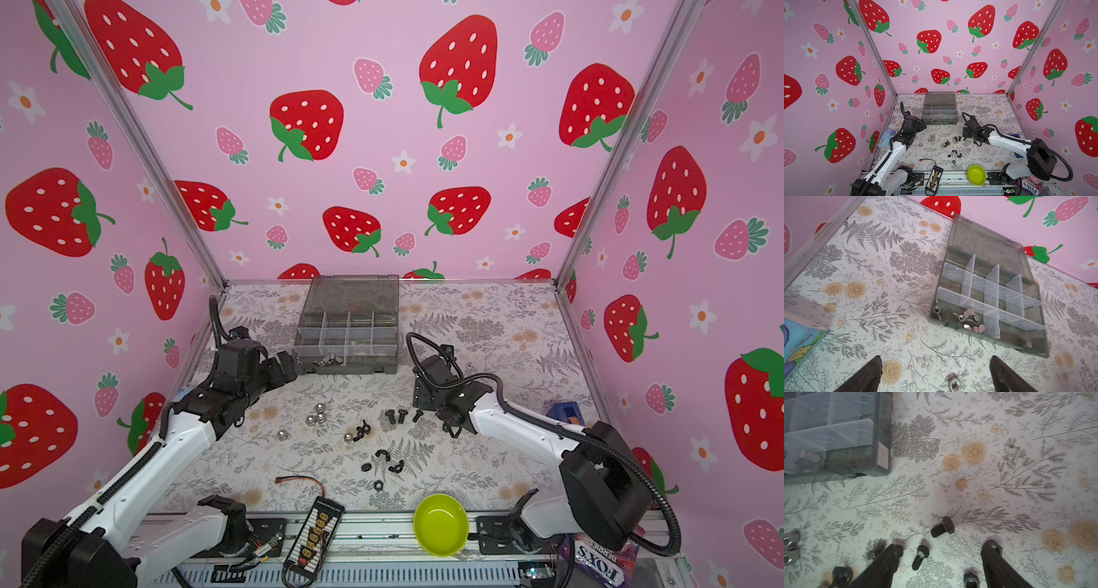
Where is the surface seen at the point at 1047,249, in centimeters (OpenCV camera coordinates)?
(44.8, -18.7, 44.7)

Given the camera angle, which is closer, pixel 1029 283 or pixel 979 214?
pixel 1029 283

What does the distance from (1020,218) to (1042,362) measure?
1.429 ft

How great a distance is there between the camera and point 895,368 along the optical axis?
0.22 m

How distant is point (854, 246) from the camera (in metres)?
0.28

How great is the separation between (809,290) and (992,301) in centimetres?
40.9

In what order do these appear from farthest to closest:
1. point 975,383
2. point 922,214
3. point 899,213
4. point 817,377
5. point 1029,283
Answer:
point 922,214 > point 899,213 > point 1029,283 > point 975,383 > point 817,377

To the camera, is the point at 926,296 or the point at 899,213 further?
the point at 899,213

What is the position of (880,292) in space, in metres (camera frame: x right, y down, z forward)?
(-0.132, -0.013, 0.261)

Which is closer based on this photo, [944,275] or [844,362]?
[844,362]

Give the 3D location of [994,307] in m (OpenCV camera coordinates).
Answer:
(0.133, 0.019, 0.250)

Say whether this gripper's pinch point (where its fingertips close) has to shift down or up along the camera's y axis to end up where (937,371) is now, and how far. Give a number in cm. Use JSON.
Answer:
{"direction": "down", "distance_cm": 9.5}

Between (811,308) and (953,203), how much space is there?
1.625ft

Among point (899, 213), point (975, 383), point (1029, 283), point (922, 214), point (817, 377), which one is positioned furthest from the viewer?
point (922, 214)

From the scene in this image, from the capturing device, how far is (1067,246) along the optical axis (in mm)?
422

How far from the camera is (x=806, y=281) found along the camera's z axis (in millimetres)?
232

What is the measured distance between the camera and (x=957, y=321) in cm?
28.0

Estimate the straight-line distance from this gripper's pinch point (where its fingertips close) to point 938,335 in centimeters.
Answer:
16.9

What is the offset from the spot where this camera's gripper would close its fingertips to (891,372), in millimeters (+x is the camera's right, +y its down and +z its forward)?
(-88, 85, 121)

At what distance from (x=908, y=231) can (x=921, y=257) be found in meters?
0.10

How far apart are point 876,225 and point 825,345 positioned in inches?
12.19

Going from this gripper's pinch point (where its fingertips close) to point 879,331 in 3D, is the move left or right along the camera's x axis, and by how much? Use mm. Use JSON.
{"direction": "left", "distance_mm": 120}

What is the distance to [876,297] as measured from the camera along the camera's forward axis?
0.26 metres

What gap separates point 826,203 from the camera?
31.3 centimetres

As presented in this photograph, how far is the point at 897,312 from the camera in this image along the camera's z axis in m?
0.26

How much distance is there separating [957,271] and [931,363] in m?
0.21

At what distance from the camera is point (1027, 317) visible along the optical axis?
0.33 metres
